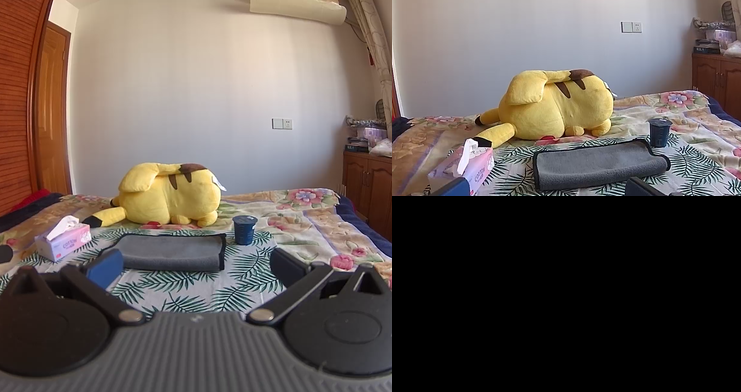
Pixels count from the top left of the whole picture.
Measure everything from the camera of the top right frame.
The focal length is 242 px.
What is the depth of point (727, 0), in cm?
140.8
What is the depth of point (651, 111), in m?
0.93
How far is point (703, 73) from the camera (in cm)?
155.4
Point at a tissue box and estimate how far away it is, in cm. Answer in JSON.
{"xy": [469, 168], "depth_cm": 42.6}
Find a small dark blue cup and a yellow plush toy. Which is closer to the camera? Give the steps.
Small dark blue cup: pixel (659, 132), depth ~ 56.4 cm
Yellow plush toy: pixel (556, 107), depth ~ 73.2 cm
Comparison: 56.4 < 73.2
Answer: small dark blue cup
